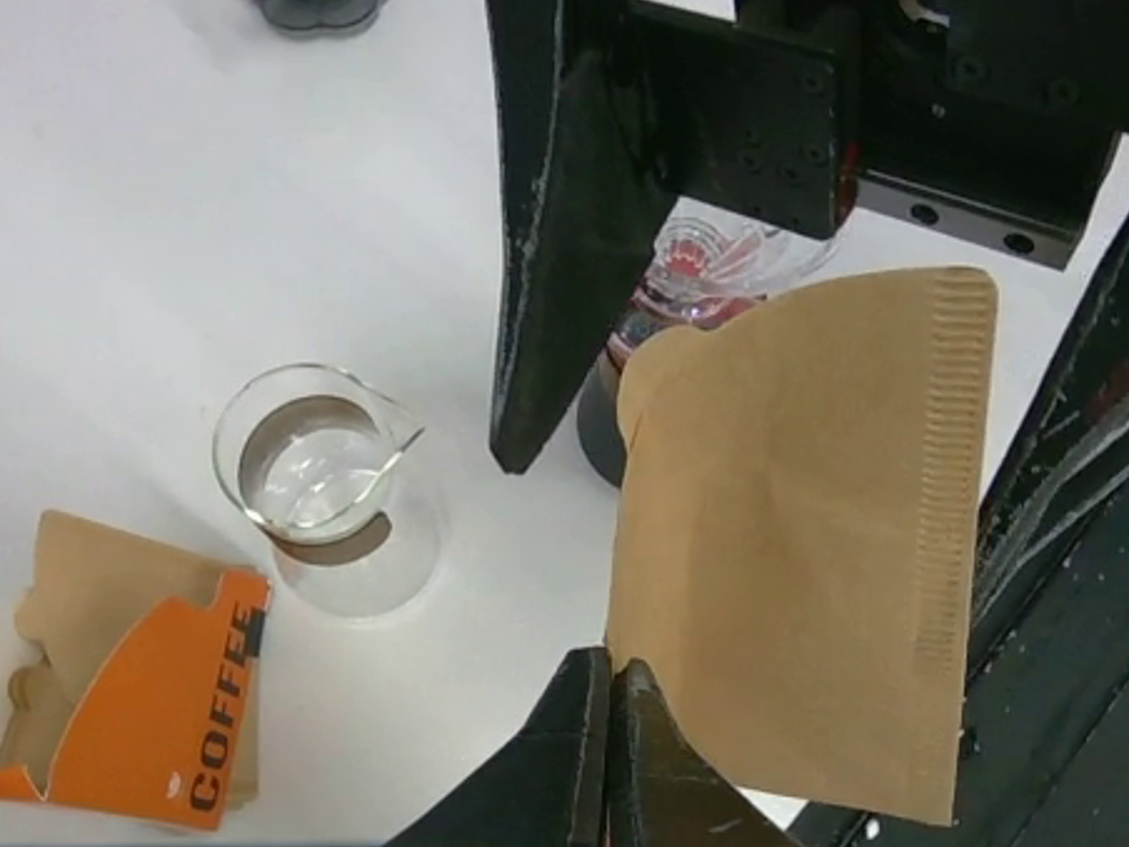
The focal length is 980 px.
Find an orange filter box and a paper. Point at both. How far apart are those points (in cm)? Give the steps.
Orange filter box: pixel (133, 713), depth ~ 39.5 cm
Paper: pixel (795, 543), depth ~ 15.0 cm
Gap in the image plane ~ 22.9 cm
Depth gap = 39.5 - 15.0 = 24.5 cm
Distance = sqrt(gap in the image plane**2 + depth gap**2) = sqrt(22.9**2 + 24.5**2) = 33.5 cm
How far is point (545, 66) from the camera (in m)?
0.17
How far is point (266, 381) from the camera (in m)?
0.40
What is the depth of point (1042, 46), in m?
0.15
